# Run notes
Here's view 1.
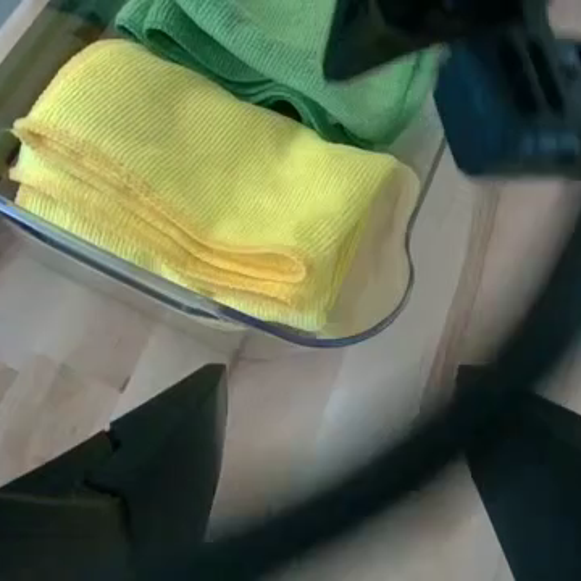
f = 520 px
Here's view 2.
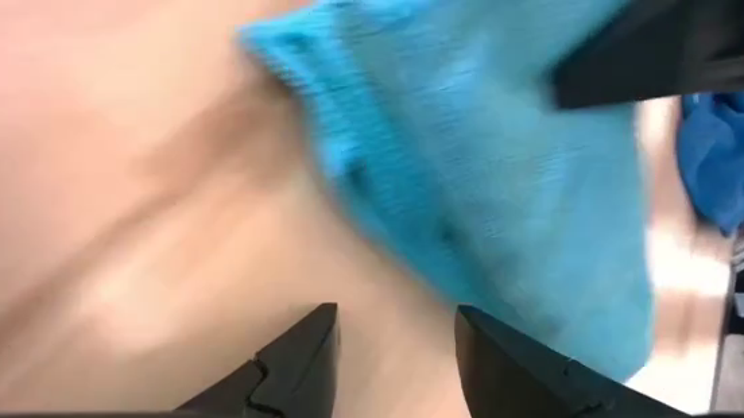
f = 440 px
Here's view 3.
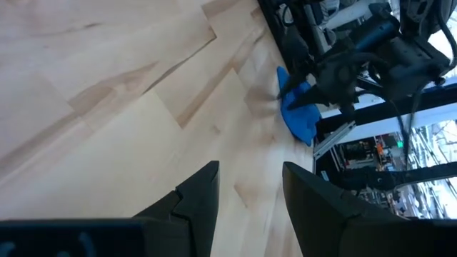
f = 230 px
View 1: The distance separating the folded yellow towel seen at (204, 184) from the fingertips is 135 mm.
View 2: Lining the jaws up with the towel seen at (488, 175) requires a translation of 23 mm right and 35 mm up.
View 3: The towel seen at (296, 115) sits 463 mm from the camera.
